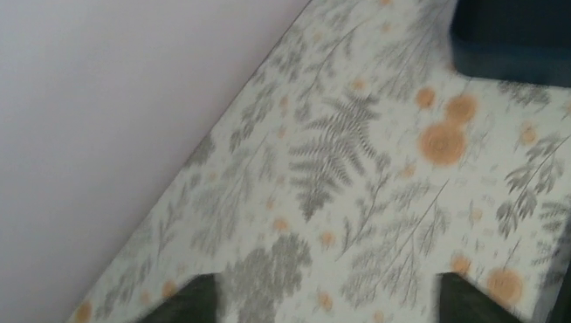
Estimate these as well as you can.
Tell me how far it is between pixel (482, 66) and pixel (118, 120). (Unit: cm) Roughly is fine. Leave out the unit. 38
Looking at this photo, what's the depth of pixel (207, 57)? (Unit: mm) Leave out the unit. 461
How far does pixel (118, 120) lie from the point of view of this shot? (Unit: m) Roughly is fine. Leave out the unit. 0.43
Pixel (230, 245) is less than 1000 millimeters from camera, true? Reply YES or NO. YES
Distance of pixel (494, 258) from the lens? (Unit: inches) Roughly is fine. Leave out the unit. 12
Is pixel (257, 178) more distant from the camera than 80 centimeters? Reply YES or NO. NO
